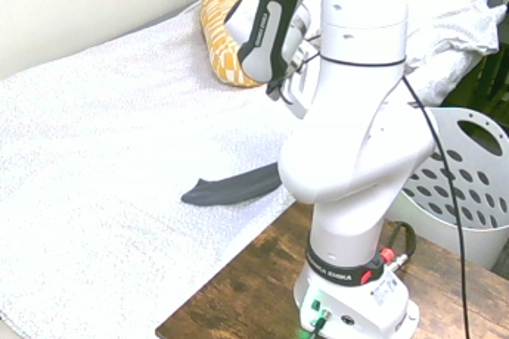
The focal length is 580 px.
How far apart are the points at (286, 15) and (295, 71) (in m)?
0.28
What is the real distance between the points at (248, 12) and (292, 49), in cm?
12.3
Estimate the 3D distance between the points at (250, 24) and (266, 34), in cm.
16.0
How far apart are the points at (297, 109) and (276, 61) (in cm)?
18.1
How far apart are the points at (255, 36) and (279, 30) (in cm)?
5.2
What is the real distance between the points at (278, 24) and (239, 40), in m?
0.22
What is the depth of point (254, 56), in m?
1.06
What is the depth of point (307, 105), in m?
1.21
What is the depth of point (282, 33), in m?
0.99
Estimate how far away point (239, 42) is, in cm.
118.6
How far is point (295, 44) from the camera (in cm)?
110.0
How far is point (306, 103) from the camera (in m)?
1.21
